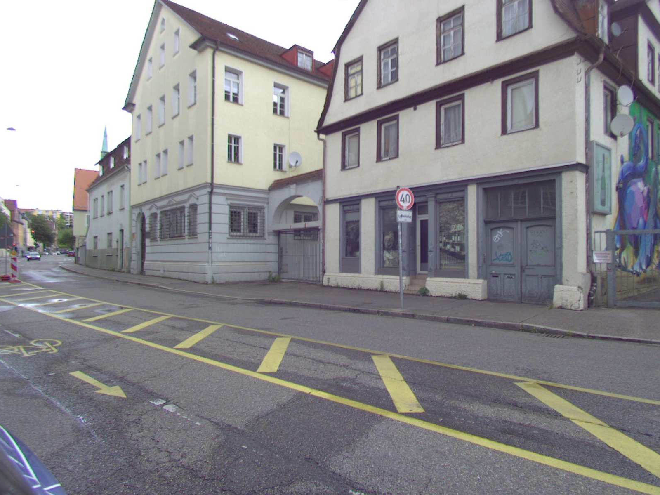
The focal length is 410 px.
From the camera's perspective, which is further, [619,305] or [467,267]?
[467,267]

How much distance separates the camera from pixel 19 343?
6.92m

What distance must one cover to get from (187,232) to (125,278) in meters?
6.70

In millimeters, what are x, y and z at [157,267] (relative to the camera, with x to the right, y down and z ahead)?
(-9776, 1083, 23758)

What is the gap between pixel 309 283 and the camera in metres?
19.9

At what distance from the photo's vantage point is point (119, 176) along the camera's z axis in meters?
30.4

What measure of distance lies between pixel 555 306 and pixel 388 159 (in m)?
7.62

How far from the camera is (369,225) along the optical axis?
15676 millimetres

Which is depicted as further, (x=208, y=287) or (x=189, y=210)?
(x=189, y=210)

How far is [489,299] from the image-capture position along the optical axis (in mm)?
12261

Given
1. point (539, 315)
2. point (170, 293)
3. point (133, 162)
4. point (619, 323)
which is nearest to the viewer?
point (619, 323)

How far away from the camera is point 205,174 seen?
1915 centimetres

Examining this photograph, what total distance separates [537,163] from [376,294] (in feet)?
21.3

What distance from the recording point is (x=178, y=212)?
22.0m

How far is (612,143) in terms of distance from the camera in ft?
38.9

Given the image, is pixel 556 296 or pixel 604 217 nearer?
pixel 556 296

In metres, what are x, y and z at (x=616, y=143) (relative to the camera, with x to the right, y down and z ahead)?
(8.65, -3.05, 12.11)

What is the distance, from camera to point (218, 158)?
1940 cm

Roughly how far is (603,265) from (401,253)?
617cm

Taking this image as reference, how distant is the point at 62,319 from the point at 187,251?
37.5 feet

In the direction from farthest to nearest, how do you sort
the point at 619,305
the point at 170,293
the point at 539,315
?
the point at 170,293, the point at 619,305, the point at 539,315

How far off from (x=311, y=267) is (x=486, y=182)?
494 inches

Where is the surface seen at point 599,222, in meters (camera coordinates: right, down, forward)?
(7.46, -0.68, 11.12)
